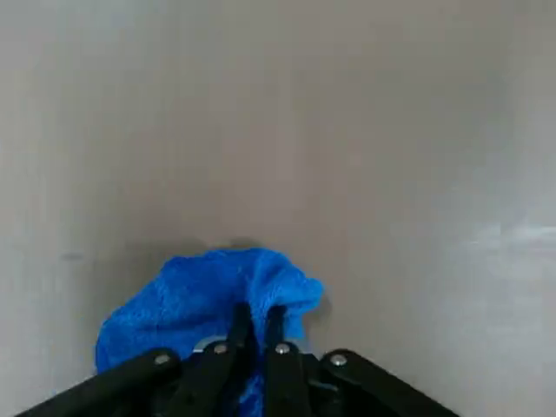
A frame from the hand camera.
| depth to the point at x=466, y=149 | 17.8 cm |
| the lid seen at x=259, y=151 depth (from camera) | no lid visible |
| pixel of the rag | x=208, y=294 |
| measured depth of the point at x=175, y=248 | 16.4 cm |
